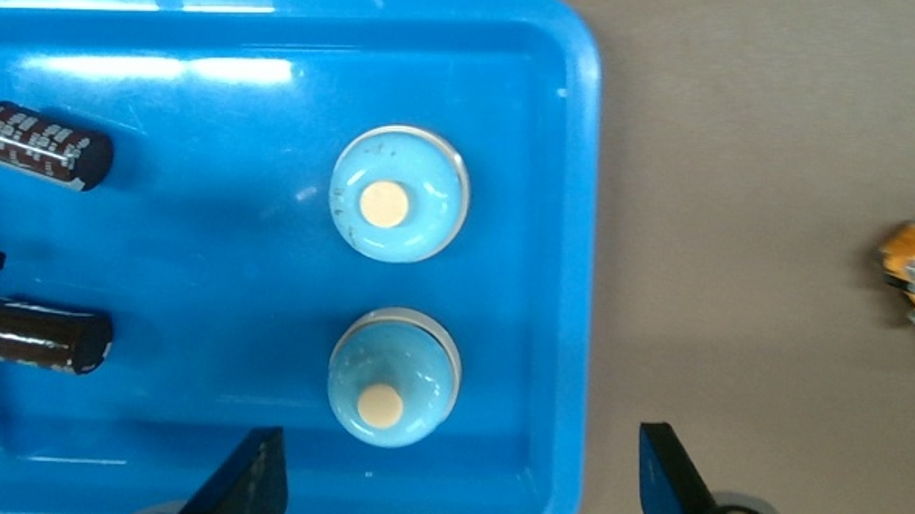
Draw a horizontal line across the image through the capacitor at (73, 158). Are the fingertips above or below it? below
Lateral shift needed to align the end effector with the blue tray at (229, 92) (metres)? 0.118 m left
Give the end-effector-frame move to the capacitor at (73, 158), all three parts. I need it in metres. 0.177 m left / 0.073 m up / 0.110 m forward
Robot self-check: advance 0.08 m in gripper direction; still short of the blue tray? yes
